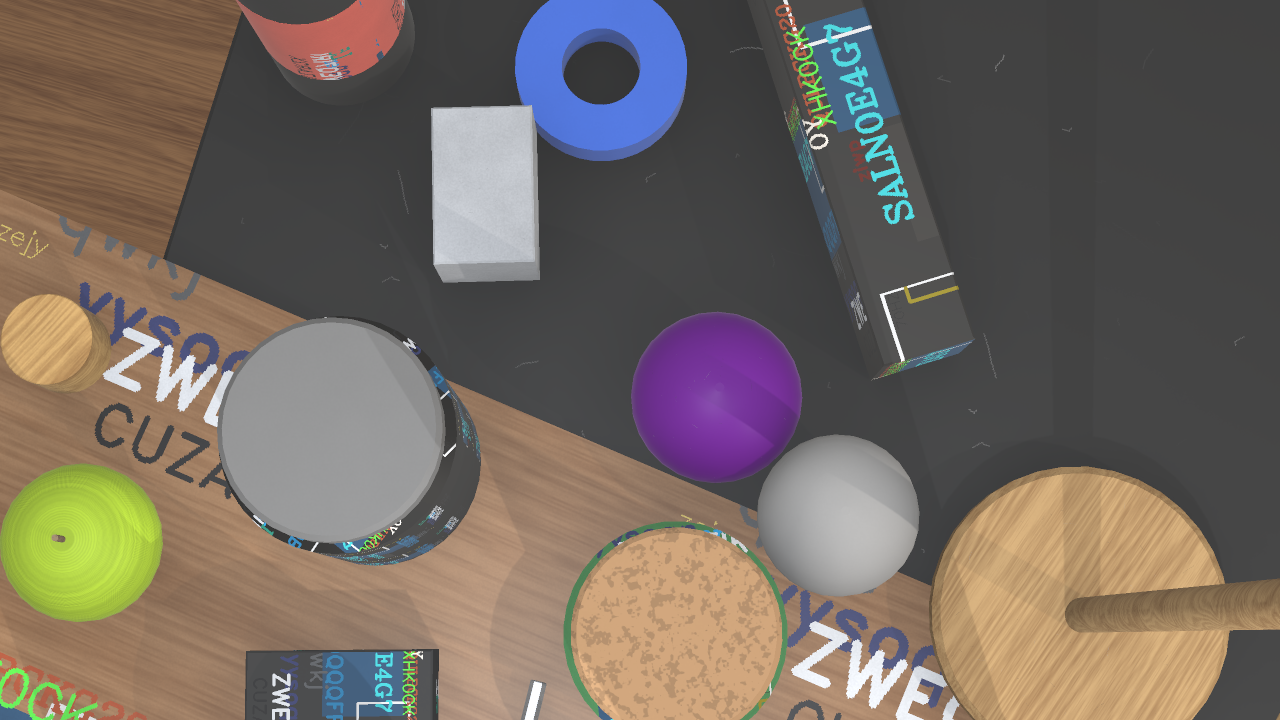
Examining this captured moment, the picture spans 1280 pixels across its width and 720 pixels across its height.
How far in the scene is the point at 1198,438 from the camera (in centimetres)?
84.8

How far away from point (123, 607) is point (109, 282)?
13.6cm

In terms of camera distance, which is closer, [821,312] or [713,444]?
[713,444]

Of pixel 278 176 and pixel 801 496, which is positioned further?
pixel 278 176

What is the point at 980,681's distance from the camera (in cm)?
81.8

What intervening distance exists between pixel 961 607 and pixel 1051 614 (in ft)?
0.116

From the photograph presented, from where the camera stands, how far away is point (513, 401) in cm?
84.9

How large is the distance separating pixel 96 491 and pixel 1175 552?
0.419 m

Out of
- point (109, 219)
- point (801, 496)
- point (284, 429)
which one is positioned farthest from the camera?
point (109, 219)

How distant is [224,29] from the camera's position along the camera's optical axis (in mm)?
1825

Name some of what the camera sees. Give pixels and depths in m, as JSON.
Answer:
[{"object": "jar", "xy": [675, 627], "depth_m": 0.715}]

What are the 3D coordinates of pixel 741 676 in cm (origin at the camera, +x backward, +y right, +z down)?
(-71.3, 3.5, 10.8)

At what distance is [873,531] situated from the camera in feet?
2.560

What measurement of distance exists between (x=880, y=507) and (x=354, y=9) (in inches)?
10.51

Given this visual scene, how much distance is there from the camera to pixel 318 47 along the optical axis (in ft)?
2.561

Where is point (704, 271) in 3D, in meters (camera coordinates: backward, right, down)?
(-0.856, 0.026, -0.036)

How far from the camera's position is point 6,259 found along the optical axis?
854 mm

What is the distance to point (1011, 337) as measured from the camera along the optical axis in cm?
85.3
